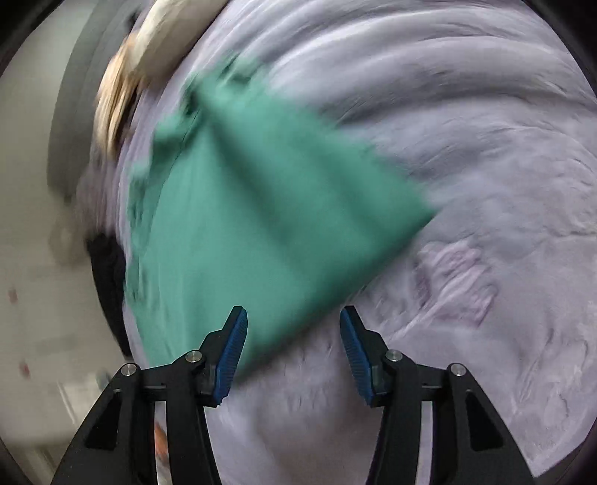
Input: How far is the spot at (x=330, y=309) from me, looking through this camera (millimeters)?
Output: 125 mm.
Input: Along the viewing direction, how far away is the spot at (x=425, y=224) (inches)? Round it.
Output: 4 in.
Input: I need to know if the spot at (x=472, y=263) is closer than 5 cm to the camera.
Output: No.
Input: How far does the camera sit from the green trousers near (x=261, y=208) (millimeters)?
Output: 139 mm.
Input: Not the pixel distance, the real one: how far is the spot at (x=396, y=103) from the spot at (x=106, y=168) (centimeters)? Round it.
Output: 109 cm.
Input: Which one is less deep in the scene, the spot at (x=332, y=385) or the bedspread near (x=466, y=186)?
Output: The bedspread near (x=466, y=186).
